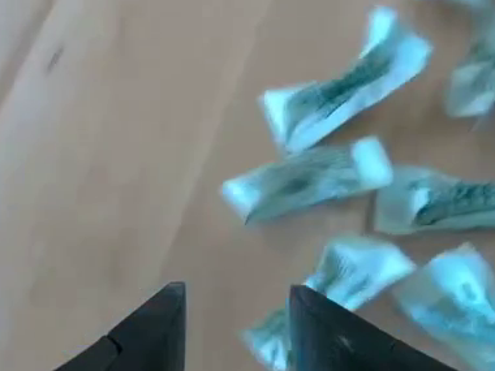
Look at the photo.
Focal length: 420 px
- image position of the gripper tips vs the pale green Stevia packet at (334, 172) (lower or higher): lower
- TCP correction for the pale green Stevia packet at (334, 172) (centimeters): 3.6 to the right / 2.4 up
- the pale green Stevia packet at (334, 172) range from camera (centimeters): 15.3
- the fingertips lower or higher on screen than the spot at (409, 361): higher
